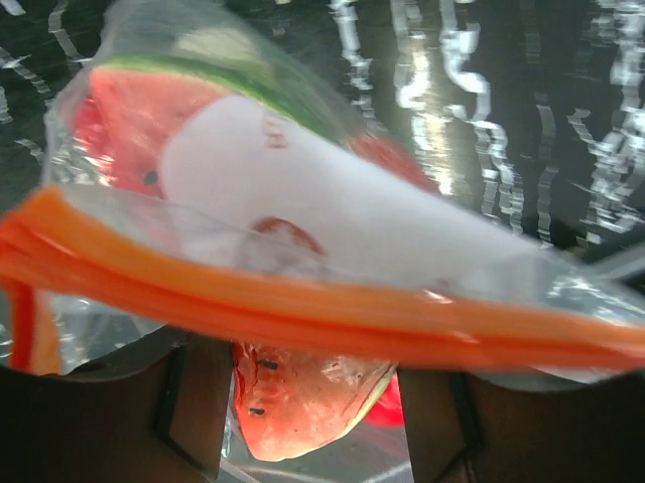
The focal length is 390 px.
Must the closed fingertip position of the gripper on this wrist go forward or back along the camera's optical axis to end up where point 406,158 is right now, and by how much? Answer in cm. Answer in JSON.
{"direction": "forward", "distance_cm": 13.6}

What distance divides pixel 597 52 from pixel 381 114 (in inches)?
6.89

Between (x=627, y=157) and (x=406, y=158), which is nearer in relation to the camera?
(x=406, y=158)

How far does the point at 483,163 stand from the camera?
0.989 ft

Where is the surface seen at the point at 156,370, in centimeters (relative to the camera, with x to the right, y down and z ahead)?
(-3.0, 2.3, 7.0)

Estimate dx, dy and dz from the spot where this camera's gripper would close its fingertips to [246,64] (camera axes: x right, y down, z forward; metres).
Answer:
(-0.045, -0.128, 0.086)

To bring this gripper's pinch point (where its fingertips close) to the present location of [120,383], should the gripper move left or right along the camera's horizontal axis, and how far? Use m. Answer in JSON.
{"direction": "left", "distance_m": 0.028}

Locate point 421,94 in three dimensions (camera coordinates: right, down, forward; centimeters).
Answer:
(6.8, -10.5, 27.1)

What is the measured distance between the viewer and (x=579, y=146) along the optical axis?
0.32m

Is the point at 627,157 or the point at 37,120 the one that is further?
the point at 627,157

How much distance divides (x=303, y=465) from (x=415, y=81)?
341 mm

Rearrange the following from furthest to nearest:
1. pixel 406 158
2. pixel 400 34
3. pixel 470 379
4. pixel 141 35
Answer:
pixel 406 158
pixel 400 34
pixel 141 35
pixel 470 379

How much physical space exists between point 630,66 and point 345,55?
0.23 m

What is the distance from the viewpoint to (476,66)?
273 millimetres

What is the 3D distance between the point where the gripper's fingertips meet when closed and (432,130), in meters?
0.19

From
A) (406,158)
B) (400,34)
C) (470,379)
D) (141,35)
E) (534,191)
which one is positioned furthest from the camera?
(534,191)

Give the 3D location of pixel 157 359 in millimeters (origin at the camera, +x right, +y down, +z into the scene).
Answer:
(-33, 23, 77)

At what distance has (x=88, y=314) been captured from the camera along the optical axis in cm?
27.2

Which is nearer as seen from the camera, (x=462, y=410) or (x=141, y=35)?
(x=462, y=410)

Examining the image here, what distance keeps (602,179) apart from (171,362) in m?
0.38

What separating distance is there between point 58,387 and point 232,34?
23.5 cm

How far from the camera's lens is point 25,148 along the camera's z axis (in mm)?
228

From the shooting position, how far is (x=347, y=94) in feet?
0.85

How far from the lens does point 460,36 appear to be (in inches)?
10.36

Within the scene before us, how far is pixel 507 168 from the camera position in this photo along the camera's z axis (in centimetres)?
30.8

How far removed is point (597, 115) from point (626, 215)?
0.350 ft

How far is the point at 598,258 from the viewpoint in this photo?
0.37m
